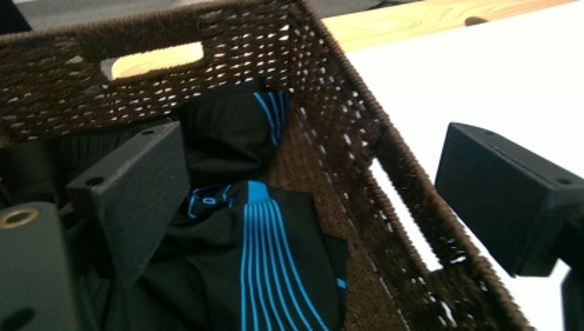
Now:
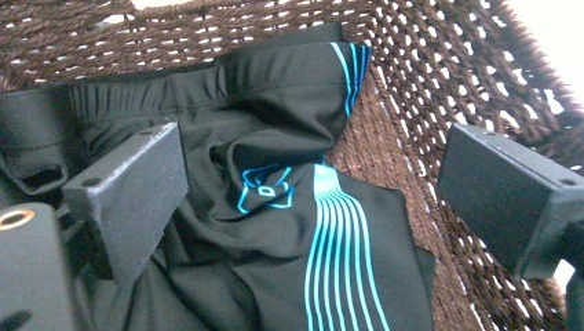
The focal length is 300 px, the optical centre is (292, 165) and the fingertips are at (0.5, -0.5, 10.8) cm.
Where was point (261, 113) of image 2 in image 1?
[206, 148]
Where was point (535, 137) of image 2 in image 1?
[373, 142]
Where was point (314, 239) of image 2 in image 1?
[245, 230]
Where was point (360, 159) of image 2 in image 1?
[289, 177]
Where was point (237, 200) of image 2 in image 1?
[187, 208]
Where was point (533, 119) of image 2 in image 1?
[371, 131]
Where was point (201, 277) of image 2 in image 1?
[163, 270]
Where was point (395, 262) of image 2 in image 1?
[305, 242]
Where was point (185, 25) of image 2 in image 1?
[146, 89]
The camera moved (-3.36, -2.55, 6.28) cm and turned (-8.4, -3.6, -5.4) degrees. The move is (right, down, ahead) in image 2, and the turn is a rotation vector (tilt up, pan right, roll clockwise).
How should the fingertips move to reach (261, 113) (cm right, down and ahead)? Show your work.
Same point in image 1: (206, 148)
Lens distortion: small
Without the rotation = (206, 148) rotated by (8.4, 3.6, 5.4) degrees = (229, 97)
Parallax in x = 229 - 261 = -32 px
Pixels from centre = 229 - 292 = -63 px
Depth = (focal length · move right - pixels from centre · move ahead) / parallax = (300 · (-3.36) - (-63) · 6.28) / (-32) = (-1008 - (-395.64)) / (-32) = -612.36 / (-32) = 19.1 cm
Right of the camera = (x - centre x) · depth / focal length = (261 - 292) · 19.1 / 300 = -2.0 cm
Down from the camera = (y - centre y) · depth / focal length = (113 - 165) · 19.1 / 300 = -3.3 cm
Offset = (right, down, depth) - fingertips = (-2.0, -3.3, 19.1) - (0.5, -0.5, 10.8) = (-2.5, -2.8, 8.3) cm
Between the fingers? no
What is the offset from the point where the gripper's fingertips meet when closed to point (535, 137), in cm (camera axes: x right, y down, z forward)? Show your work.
Same point in image 1: (373, 142)
Lens distortion: small
Without the rotation = (373, 142) rotated by (8.4, 3.6, 5.4) degrees = (400, 105)
Parallax in x = 400 - 535 = -135 px
Pixels from centre = 400 - 292 = 108 px
Depth = (focal length · move right - pixels from centre · move ahead) / parallax = (300 · (-3.36) - 108 · 6.28) / (-135) = (-1008 - 678.24) / (-135) = -1686.24 / (-135) = 12.5 cm
Right of the camera ≈ 10.3 cm
Down from the camera ≈ -1.2 cm
Offset = (right, down, depth) - fingertips = (10.3, -1.2, 12.5) - (0.5, -0.5, 10.8) = (9.8, -0.7, 1.7) cm
Between the fingers? no
